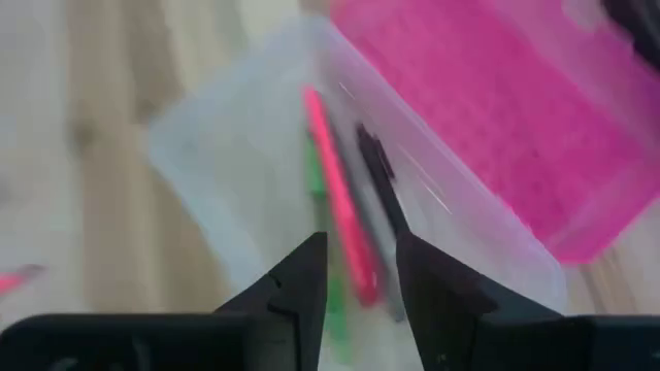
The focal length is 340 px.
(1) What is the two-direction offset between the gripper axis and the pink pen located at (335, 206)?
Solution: 0.7 cm left / 2.6 cm down
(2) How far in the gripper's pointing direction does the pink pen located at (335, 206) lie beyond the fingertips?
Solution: 9.0 cm
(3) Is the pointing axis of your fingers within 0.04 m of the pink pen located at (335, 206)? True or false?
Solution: true
